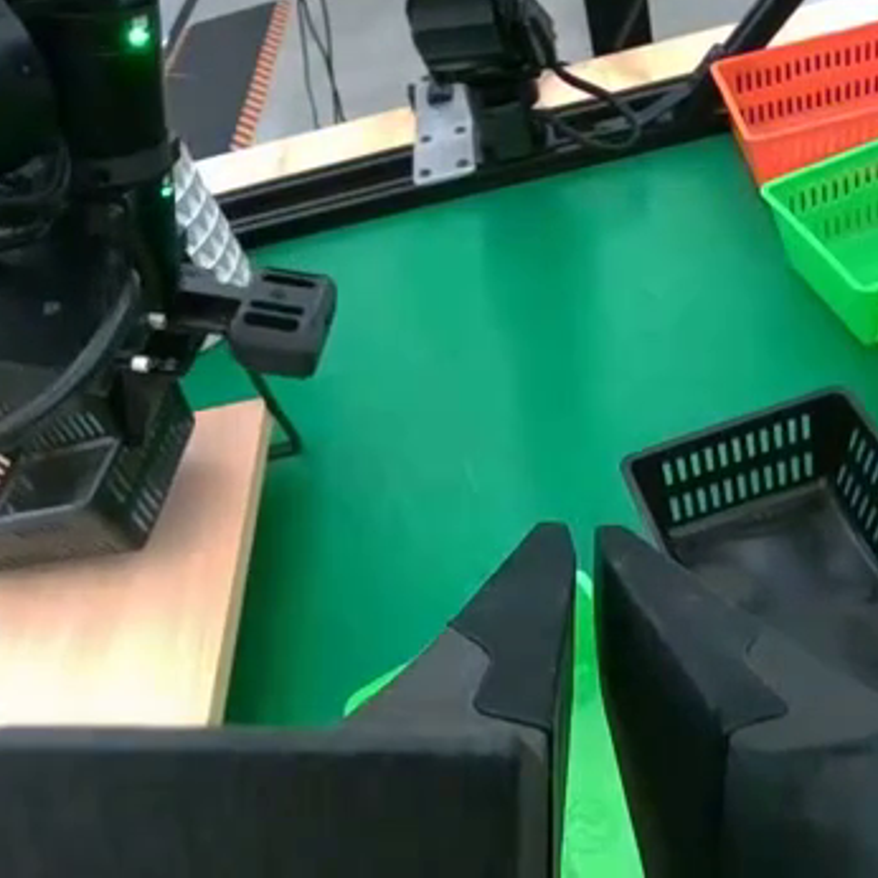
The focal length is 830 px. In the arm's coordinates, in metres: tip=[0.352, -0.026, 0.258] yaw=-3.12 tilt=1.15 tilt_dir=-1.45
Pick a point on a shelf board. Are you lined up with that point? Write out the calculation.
Shelf board: at (72, 704)
Spot straight below the gripper: below the image
Error right in the image ≈ -0.263 m
Error up in the image ≈ 0.113 m
Image right, in the arm's axes = (cos(yaw), sin(yaw)) = (cos(-3.12), sin(-3.12)) = (-1.000, -0.022)
Image up, in the arm's axes = (-sin(yaw), cos(yaw)) = (0.022, -1.000)
Move = error right × image right + error up × image up = -0.263 × (-1.000, -0.022) + 0.113 × (0.022, -1.000) = (0.265, -0.107) m
New position = tip + move = (0.352, -0.026) + (0.265, -0.107) = (0.617, -0.133) m
Distance to move = √(0.265² + (-0.107)²) = 0.286 m
Lined up (within 0.02 m)? 0.286 ≥ 0.02, so no
